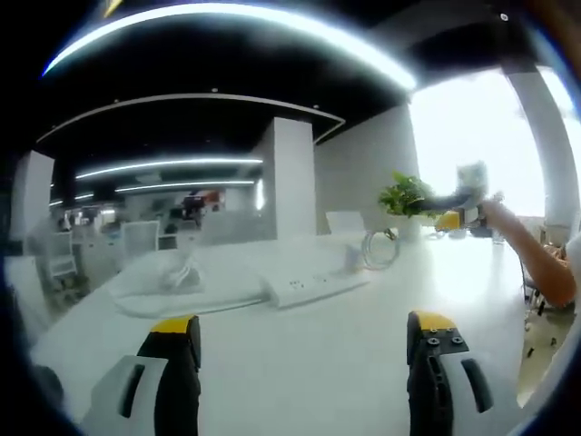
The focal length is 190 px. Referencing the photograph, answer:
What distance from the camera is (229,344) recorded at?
0.514ft

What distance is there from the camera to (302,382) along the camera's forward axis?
0.364 feet

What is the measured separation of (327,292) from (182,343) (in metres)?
0.254

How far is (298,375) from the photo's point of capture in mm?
119

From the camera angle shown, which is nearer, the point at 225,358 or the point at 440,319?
the point at 440,319

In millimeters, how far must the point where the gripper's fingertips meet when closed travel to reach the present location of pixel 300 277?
185

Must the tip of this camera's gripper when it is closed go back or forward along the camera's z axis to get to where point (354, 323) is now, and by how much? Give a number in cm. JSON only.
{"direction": "forward", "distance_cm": 7.1}

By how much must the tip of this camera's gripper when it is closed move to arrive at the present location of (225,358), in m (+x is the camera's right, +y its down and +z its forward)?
(-0.062, 0.071, 0.010)

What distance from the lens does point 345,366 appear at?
12.7 cm

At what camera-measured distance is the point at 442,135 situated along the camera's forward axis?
1344mm

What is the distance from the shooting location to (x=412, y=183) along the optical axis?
809 millimetres

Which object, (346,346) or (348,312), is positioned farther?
(348,312)

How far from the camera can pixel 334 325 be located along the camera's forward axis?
19.6 centimetres

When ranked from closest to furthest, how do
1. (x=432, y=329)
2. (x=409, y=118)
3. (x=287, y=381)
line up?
(x=432, y=329)
(x=287, y=381)
(x=409, y=118)

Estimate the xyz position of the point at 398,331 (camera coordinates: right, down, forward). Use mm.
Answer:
(111, 117, 165)

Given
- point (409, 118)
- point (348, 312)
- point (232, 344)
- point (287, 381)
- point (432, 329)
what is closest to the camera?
point (432, 329)

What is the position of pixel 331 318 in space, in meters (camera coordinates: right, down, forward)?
(0.043, 0.116, 0.213)

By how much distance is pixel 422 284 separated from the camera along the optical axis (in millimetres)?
275

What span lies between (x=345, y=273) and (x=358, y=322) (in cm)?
12.6

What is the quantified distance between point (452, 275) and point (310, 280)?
0.303 meters

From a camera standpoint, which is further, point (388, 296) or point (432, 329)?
point (388, 296)

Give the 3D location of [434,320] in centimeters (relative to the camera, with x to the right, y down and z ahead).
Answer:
(6.7, 4.7, 6.7)

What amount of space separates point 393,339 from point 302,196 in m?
2.685

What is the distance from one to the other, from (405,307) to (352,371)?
137mm

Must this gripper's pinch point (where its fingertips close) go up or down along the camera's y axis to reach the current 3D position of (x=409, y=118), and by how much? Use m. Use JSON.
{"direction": "up", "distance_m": 1.201}

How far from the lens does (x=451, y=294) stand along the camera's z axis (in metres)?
0.220
